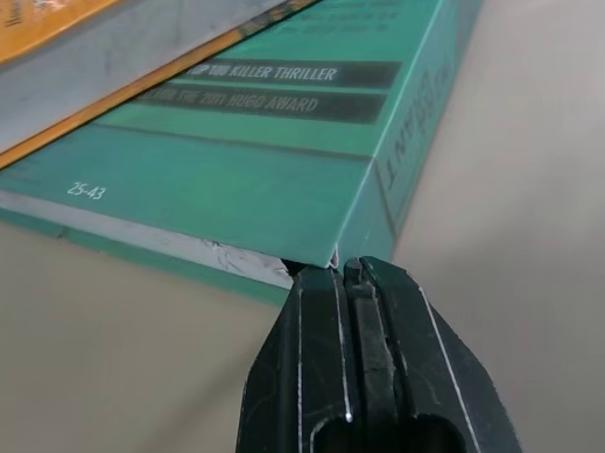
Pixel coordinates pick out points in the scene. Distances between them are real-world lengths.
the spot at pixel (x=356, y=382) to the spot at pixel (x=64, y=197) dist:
0.12 m
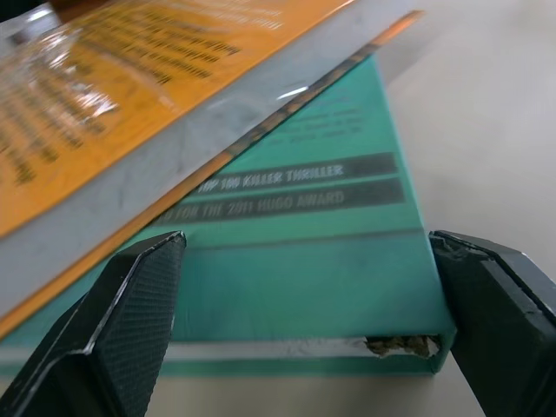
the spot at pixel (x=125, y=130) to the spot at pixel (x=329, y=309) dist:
0.08 m
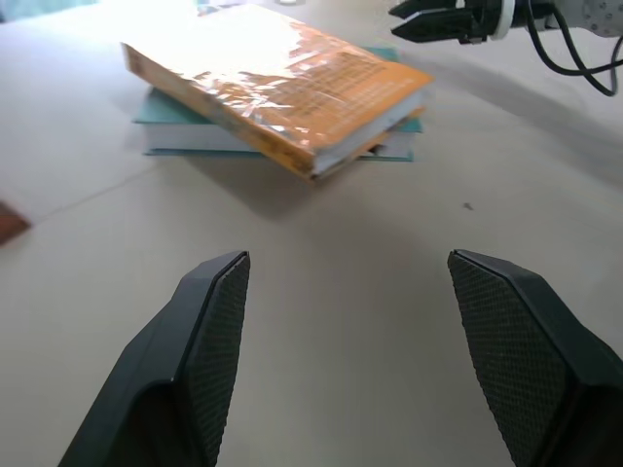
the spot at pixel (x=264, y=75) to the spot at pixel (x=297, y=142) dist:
0.10 m
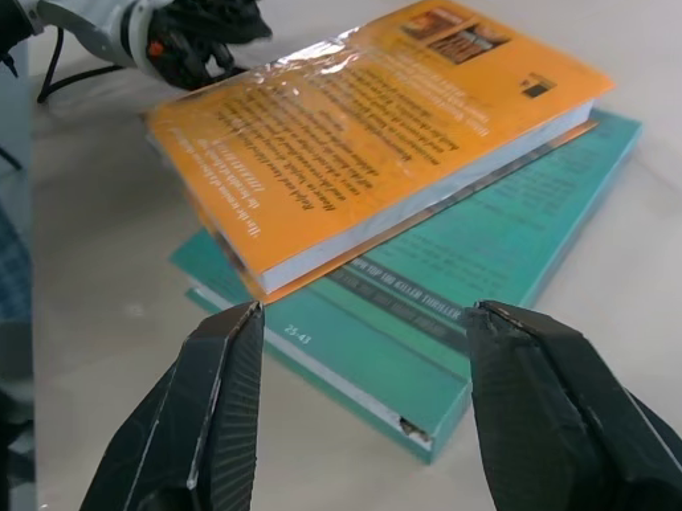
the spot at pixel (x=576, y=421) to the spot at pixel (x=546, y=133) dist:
0.26 m
